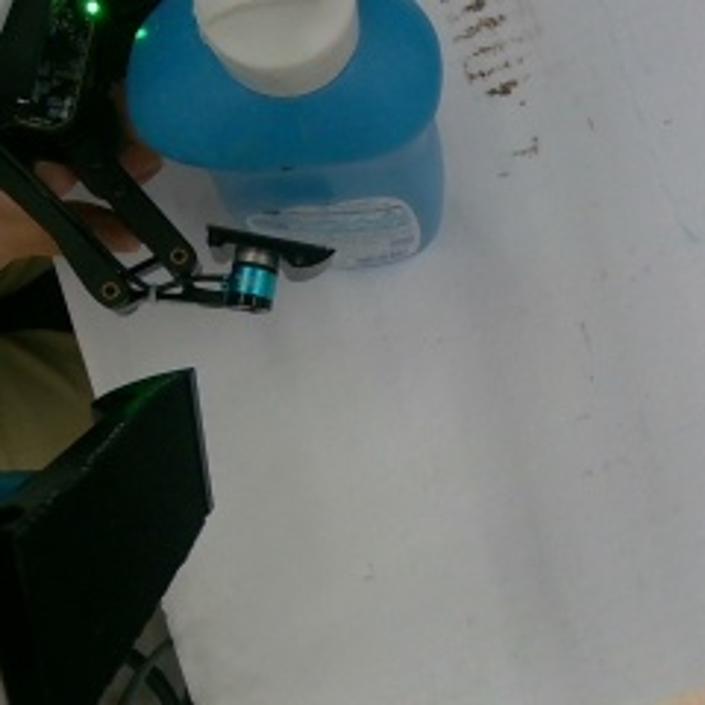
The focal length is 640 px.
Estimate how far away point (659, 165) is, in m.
0.32
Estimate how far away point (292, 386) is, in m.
0.31
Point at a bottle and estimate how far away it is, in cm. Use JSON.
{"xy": [283, 89], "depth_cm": 13.8}
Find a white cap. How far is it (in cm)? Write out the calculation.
Location: (283, 42)
Opposite edges: (212, 48), (353, 48)
Size in the image = 353 - 212 = 141 px
Actual size ≈ 2.8 cm
Distance = focal length · actual size / size in the image = 640 · 2.8 / 141 = 12.7 cm
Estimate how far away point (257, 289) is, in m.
0.21
